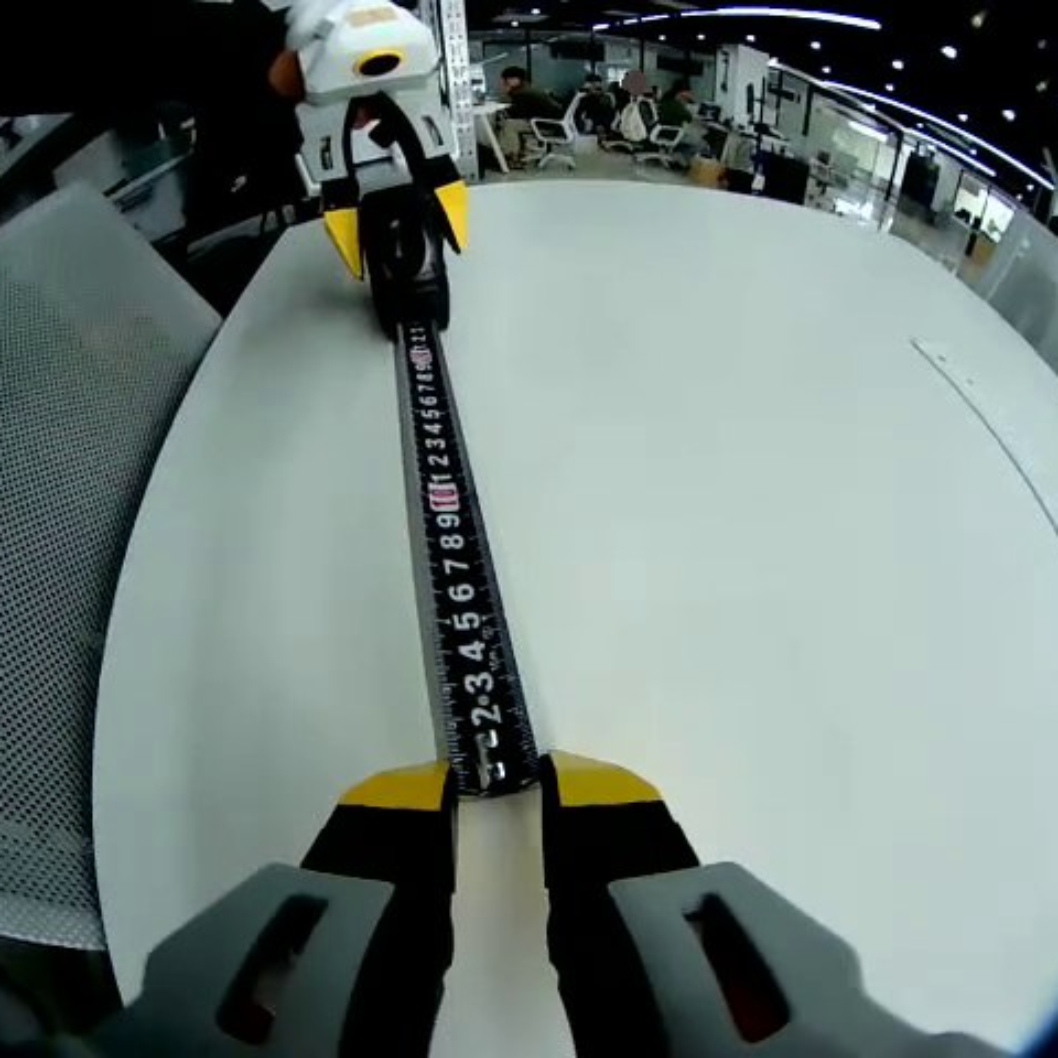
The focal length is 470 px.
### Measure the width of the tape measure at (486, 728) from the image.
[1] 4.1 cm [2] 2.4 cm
2

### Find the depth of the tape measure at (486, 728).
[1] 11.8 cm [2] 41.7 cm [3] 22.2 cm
1

